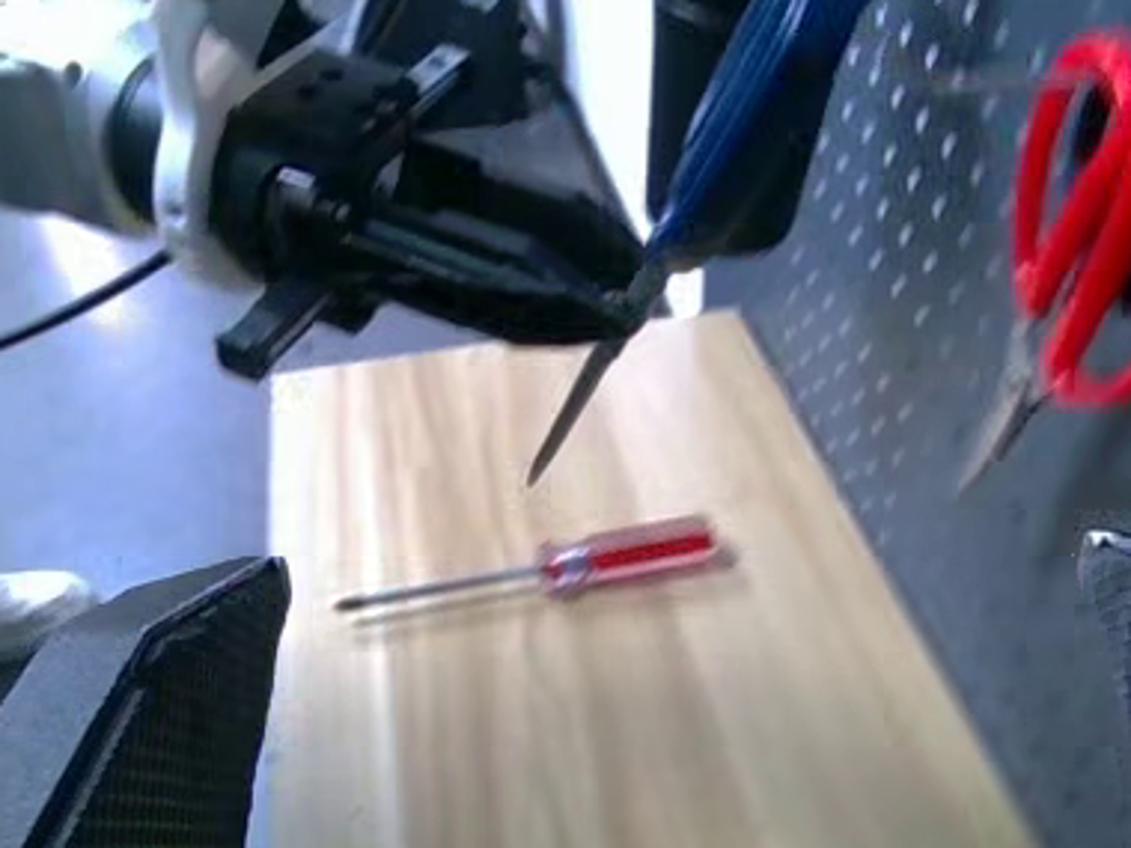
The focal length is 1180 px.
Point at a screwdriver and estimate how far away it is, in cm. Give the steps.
Location: (674, 545)
Edge pixels: (342, 612), (718, 537)
Span in pixels = sqrt((718 - 342)^2 + (612 - 537)^2) = 383 px
True span ≈ 18.3 cm
Distance = focal length * true span / span in pixels = 1180 * 18.3 / 383 = 56.4 cm
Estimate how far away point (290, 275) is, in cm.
30.4
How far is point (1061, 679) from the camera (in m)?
0.414
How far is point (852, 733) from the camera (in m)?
0.482
